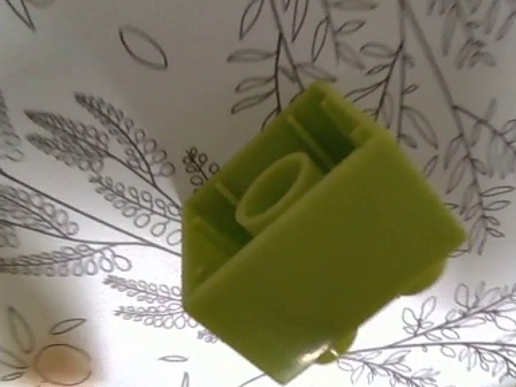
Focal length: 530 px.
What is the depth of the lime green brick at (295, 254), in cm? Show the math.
Real size ≈ 3.1 cm
Opposite edges: (213, 331), (404, 153)
Apparent size = √((404 - 213)² + (331 - 153)²) = 261 px
Depth = focal length × real size / apparent size = 530 × 3.1 / 261 = 6.3 cm
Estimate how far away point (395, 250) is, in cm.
6.3
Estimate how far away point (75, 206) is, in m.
0.087
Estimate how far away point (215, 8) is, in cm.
7.7
